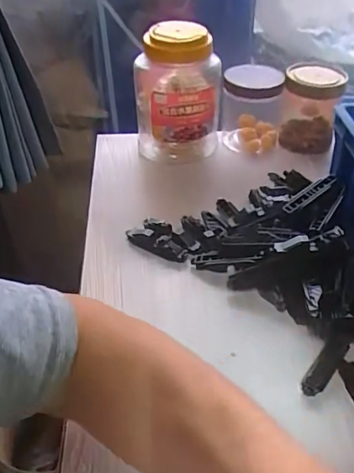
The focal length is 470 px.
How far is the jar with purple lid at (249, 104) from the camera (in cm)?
68.4
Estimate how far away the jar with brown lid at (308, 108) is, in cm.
68.5
